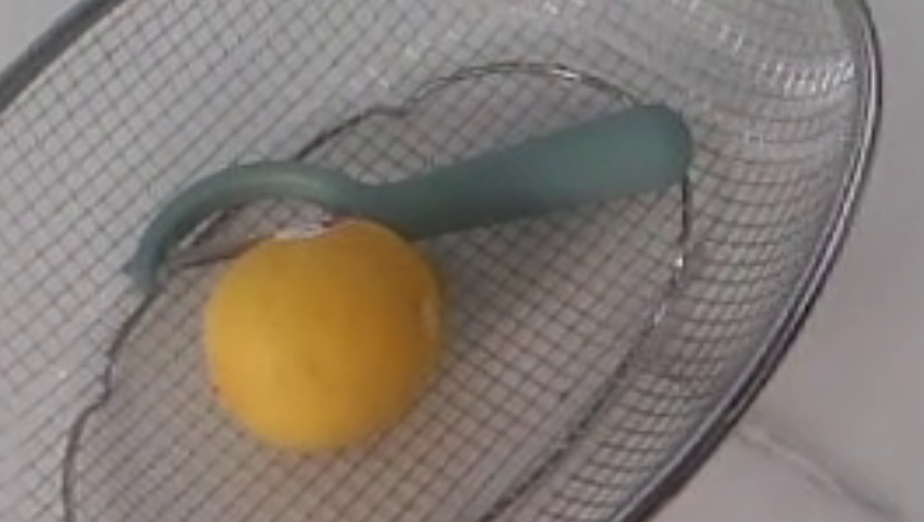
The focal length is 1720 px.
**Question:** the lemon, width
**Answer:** 6.1 cm

